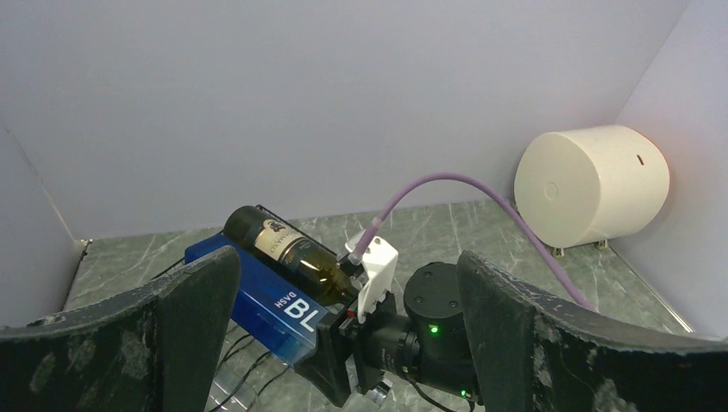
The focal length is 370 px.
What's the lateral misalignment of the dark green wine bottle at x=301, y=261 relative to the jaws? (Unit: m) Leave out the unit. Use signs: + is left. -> 0.082
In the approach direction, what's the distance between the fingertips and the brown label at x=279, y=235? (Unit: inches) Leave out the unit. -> 9.1
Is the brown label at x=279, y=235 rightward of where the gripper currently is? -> No.
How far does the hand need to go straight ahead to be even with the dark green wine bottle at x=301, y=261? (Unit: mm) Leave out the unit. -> 189
